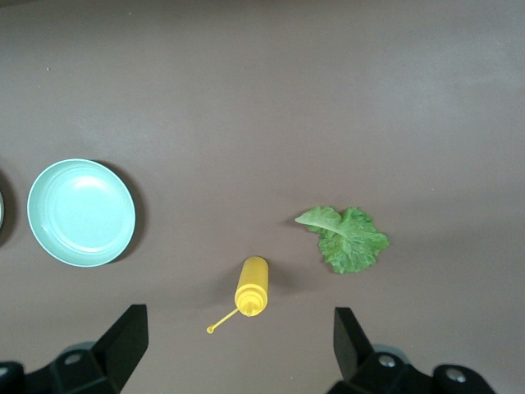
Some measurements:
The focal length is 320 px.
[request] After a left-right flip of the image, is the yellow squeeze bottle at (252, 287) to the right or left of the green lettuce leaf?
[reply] right
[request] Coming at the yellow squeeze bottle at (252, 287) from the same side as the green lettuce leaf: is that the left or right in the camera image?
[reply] right
